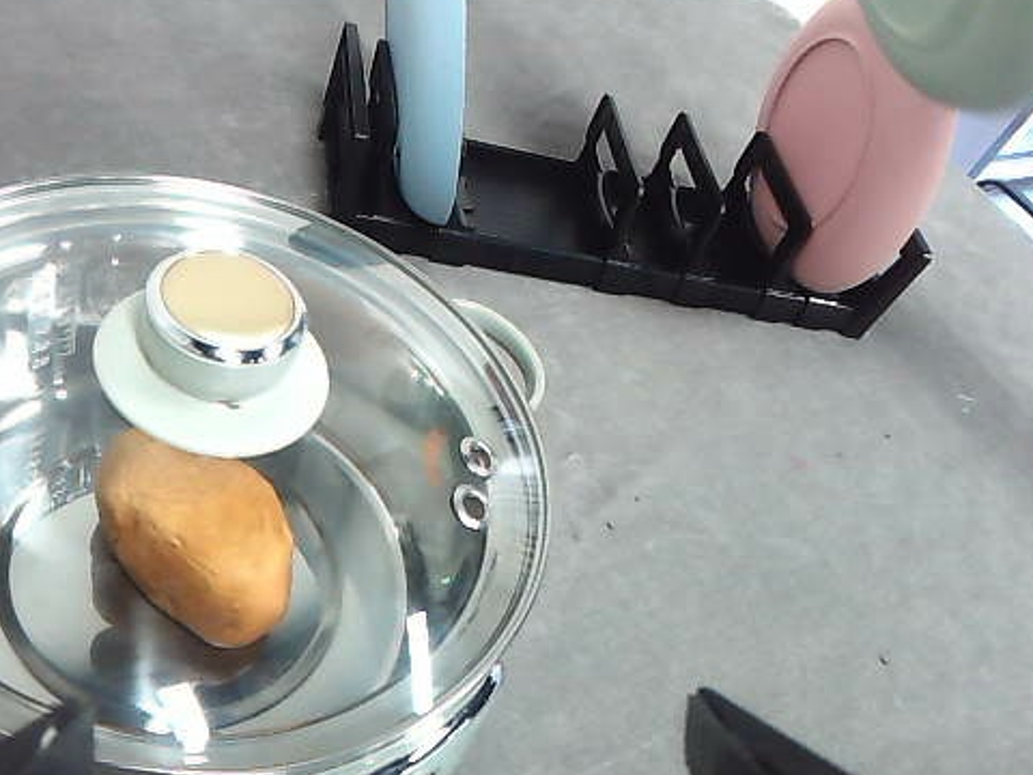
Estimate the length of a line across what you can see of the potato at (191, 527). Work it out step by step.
Actual span ≈ 8.2 cm
Endpoints: (102, 464), (289, 598)
Span in pixels = √((289 − 102)² + (598 − 464)²) = 230 px
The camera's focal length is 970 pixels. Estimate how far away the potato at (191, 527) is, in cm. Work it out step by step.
Distance from the camera = focal length × actual span ÷ span in pixels = 970 × 8.2 ÷ 230 = 34.6 cm
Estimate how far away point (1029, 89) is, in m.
0.496
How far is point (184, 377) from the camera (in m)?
0.278
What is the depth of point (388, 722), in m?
0.286
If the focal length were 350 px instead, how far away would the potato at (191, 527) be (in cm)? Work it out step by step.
Distance from the camera = focal length × actual span ÷ span in pixels = 350 × 8.2 ÷ 230 = 12.5 cm
